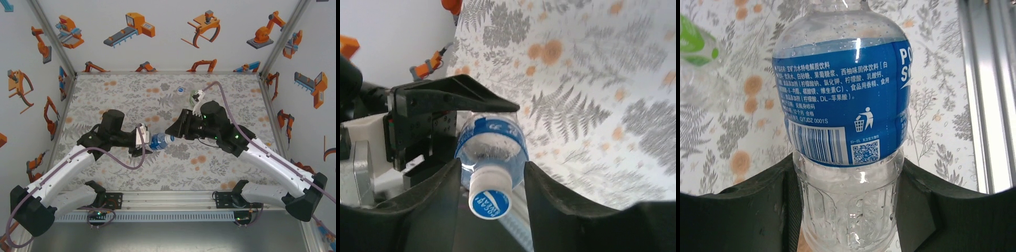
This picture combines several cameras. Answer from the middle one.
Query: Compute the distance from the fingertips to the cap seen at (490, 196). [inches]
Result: 0.8 in
